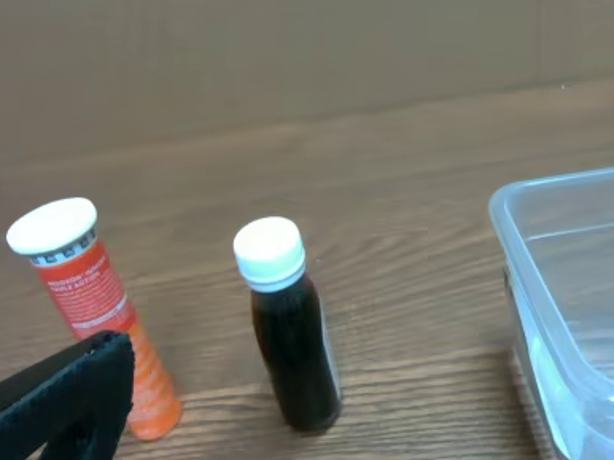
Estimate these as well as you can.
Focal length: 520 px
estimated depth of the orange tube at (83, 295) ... 22 centimetres.
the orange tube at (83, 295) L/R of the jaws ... Left.
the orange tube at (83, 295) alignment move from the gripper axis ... Left 13 centimetres, down 7 centimetres.
